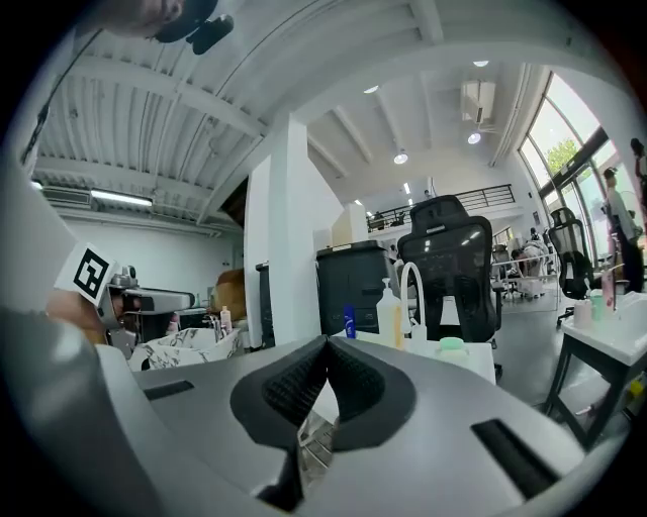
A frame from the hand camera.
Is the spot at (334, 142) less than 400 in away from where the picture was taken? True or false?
true
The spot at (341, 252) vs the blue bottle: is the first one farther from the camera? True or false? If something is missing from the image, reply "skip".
true
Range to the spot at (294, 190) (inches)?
40.0 in
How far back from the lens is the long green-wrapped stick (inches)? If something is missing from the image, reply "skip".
skip
